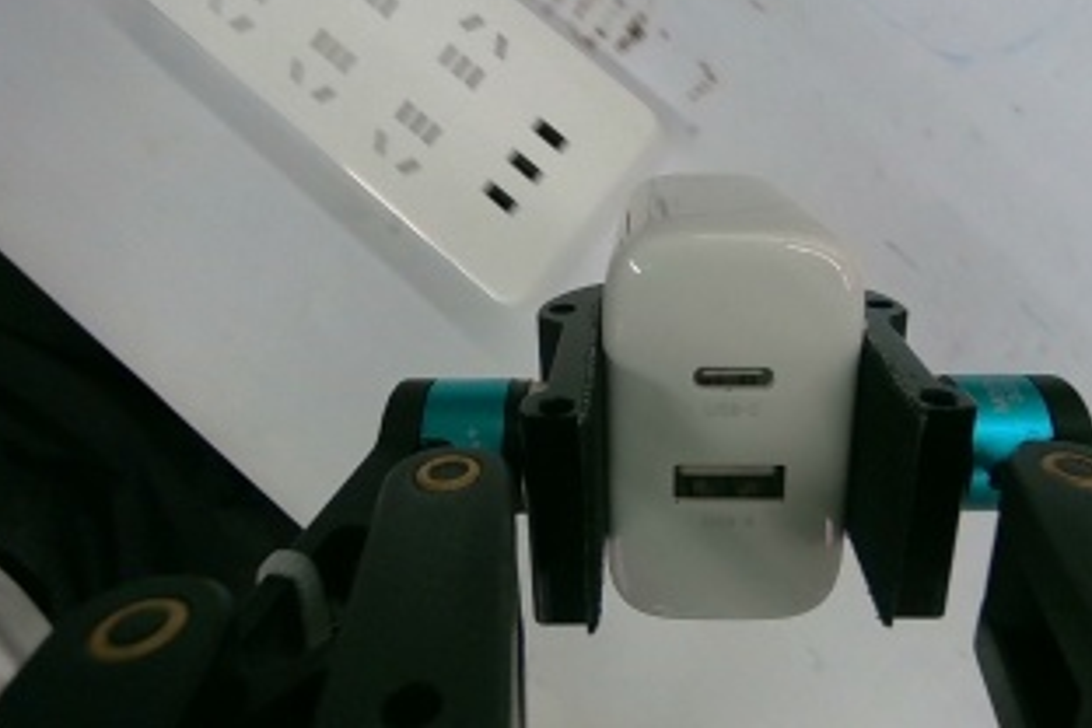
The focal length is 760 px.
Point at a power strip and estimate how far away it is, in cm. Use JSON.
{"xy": [481, 124], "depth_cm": 26.5}
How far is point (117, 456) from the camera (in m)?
0.427
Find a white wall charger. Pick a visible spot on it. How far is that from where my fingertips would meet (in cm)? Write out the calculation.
Where the fingertips would meet: at (696, 351), depth ~ 11.2 cm
White wall charger: at (733, 299), depth ~ 8.9 cm
Ahead = object depth - fingertip depth = 8.9 - 11.2 = -2.3 cm
Right of the fingertips ~ 0.2 cm
Down from the fingertips ~ -0.7 cm
Total distance = sqrt(ahead**2 + right**2 + down**2) = sqrt((-2.3)**2 + 0.2**2 + (-0.7)**2) = 2.4 cm
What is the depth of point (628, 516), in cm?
9.7
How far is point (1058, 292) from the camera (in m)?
0.269
